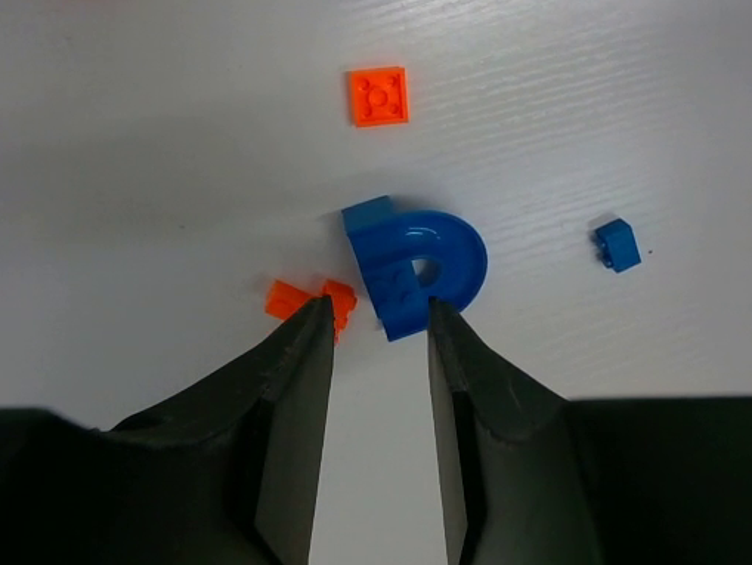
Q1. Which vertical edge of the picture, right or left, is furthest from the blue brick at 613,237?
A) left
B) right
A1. A) left

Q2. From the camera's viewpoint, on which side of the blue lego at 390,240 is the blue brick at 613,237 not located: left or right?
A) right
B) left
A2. B) left

